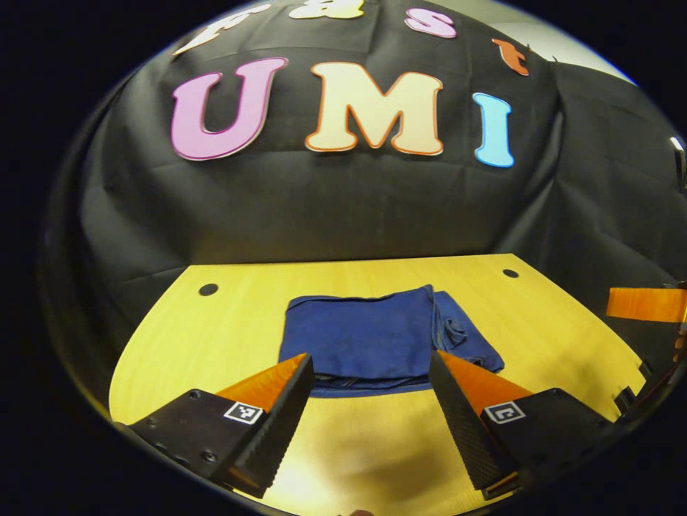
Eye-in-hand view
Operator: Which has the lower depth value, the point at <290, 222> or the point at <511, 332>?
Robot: the point at <511, 332>
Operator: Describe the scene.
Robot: A fisheye view shows a yellow wooden table with a folded dark blue cloth item on it, between two black and orange gripper fingers. Behind the table hangs a black fabric backdrop with colourful letters, including a large "UMI".
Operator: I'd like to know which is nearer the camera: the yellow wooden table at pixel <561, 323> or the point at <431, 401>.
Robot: the point at <431, 401>
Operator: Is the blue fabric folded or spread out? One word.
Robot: Folded
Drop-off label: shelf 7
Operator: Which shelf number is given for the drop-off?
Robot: The drop-off is shelf 7.
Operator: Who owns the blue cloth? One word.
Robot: Unknown
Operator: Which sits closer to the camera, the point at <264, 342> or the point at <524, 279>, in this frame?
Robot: the point at <264, 342>
